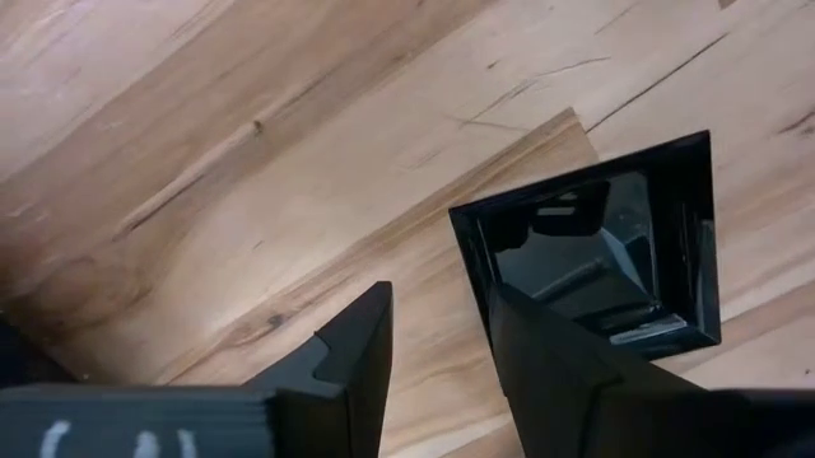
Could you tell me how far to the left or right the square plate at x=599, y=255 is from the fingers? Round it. Something like 5 centimetres right.
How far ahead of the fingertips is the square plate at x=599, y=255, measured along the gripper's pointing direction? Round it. Around 2 centimetres to go.
